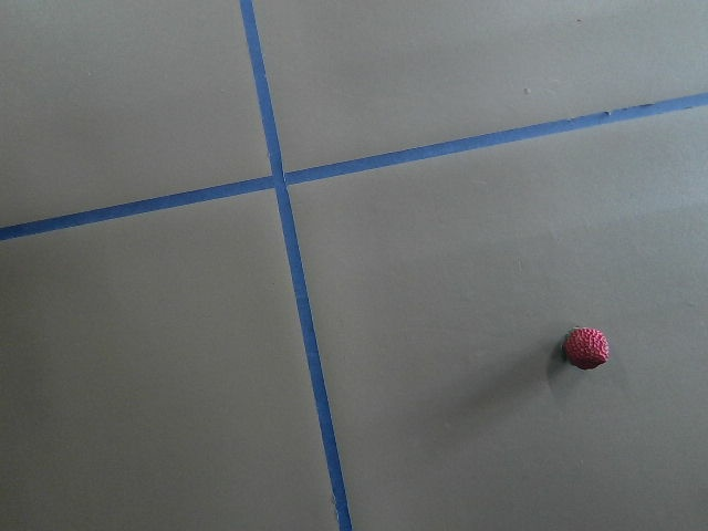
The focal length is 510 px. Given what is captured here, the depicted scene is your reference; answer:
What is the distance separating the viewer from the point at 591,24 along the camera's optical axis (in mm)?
408

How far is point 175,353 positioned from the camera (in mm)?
398

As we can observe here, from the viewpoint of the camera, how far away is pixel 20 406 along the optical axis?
0.397 metres

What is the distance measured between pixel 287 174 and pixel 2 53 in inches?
9.76

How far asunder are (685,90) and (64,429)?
0.553m

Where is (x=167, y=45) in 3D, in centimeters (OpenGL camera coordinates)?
(-14.8, 17.7, -40.7)

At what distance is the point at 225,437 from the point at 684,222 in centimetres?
39.3

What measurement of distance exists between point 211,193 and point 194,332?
10.9 centimetres

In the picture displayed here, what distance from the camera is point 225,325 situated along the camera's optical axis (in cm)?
39.9

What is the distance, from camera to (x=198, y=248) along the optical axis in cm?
40.1

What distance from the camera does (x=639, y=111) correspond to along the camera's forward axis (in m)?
0.405

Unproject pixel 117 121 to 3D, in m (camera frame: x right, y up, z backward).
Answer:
(-0.187, 0.116, -0.405)

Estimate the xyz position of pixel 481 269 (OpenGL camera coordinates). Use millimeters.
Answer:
(99, -1, -400)

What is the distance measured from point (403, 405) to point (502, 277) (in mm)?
126

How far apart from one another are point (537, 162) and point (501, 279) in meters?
0.096

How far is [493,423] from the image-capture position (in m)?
0.396

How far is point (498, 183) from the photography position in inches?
15.86

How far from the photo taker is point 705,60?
406mm
